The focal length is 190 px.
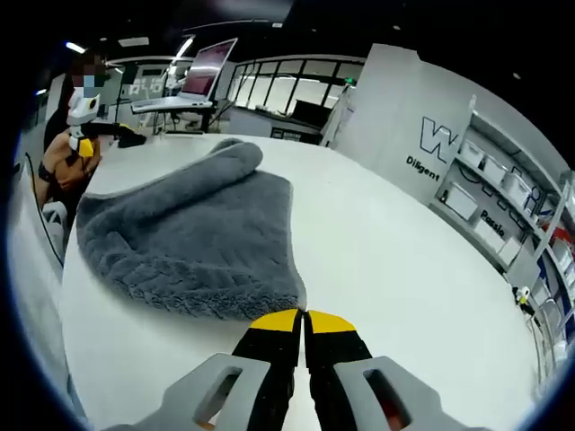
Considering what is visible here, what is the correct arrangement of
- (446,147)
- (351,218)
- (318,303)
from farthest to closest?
(446,147)
(351,218)
(318,303)

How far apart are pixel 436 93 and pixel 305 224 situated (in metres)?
2.960

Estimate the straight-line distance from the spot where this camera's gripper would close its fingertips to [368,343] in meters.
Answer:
0.100

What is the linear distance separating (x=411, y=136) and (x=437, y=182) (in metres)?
0.738

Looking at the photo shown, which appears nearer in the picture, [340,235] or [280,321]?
[280,321]

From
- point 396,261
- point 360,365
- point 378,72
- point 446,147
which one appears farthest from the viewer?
point 378,72

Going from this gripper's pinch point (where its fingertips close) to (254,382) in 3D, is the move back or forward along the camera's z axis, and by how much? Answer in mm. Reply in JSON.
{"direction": "back", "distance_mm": 82}

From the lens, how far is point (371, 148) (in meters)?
2.542

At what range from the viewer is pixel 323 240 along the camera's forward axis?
0.318m

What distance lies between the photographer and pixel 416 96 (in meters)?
1.872

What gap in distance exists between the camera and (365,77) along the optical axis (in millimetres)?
2227

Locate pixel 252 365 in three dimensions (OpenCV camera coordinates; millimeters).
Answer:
(-17, 52, 55)

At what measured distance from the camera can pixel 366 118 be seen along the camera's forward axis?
2.443 metres

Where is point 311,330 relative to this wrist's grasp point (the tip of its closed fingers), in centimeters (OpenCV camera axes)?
(-0.5, -0.1, -4.3)

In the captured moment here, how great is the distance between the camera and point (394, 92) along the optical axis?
6.708 feet

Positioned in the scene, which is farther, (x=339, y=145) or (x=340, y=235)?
(x=339, y=145)

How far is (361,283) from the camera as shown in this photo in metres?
0.246

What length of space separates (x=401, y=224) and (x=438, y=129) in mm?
2449

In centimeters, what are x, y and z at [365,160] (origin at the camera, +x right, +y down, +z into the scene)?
(102.0, -95.8, 265.5)

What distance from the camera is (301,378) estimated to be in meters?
0.118

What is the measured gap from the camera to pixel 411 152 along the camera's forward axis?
86.44 inches

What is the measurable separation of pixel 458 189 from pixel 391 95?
5.505 feet

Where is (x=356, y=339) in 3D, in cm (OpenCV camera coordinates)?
(2.6, 5.3, 7.2)

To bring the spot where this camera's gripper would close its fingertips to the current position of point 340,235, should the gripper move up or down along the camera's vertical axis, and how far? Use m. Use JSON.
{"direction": "up", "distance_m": 0.032}

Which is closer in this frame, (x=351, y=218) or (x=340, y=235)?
(x=340, y=235)

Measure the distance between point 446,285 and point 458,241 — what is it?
0.455m

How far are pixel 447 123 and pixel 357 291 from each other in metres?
2.837
